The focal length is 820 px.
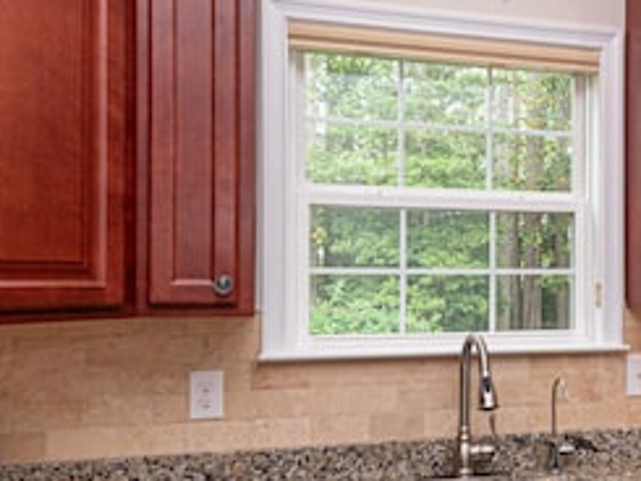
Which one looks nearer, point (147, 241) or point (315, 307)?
point (147, 241)

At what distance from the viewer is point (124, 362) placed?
2.22 metres

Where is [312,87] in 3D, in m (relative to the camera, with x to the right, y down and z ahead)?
(0.00, -0.42, 2.39)

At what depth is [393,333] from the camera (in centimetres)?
236

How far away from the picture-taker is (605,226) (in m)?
2.32

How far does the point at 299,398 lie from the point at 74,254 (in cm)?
73

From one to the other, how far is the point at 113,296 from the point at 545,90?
1.36 metres

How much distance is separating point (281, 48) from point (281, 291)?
640 millimetres

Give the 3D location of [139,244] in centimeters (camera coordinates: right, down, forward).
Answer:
(-36, 1, 189)

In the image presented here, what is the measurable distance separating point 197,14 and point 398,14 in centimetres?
62

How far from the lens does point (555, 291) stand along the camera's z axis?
239cm

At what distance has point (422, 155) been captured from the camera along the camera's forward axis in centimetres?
240

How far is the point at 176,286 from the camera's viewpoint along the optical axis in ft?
6.24

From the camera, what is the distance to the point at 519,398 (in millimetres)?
2279

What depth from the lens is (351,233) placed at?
2.38 m

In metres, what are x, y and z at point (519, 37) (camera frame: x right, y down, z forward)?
(0.57, -0.58, 2.33)

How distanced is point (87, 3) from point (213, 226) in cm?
50

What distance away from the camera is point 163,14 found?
1914mm

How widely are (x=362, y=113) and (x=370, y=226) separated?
32 cm

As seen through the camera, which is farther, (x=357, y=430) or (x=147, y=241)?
(x=357, y=430)

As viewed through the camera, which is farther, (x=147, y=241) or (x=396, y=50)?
(x=396, y=50)
